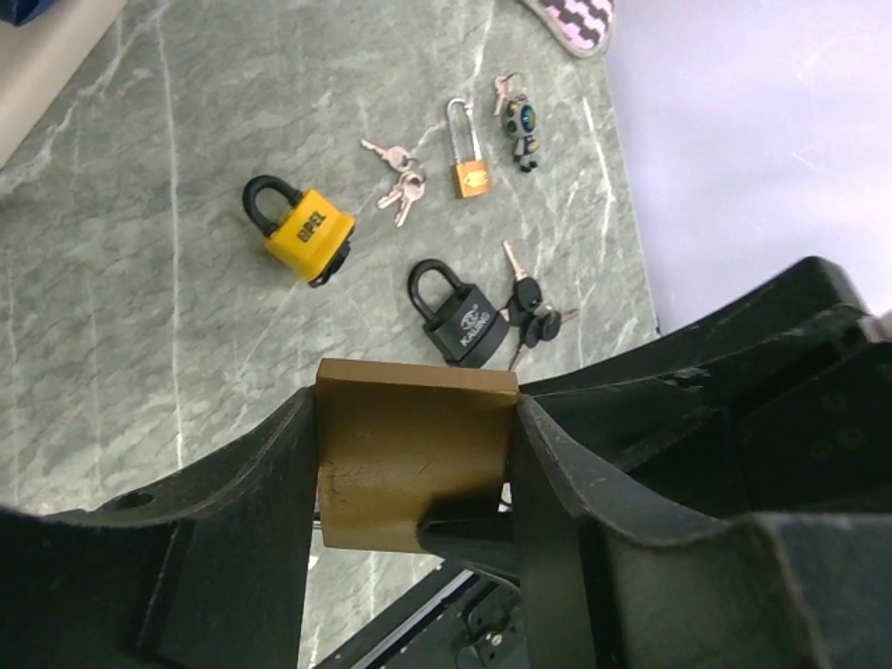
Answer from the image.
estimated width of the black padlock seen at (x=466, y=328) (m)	0.052
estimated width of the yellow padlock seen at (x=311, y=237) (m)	0.046
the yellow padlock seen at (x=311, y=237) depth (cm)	32.5
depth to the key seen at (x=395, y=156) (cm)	38.4
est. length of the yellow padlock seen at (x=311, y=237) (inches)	2.8
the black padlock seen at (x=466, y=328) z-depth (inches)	15.9
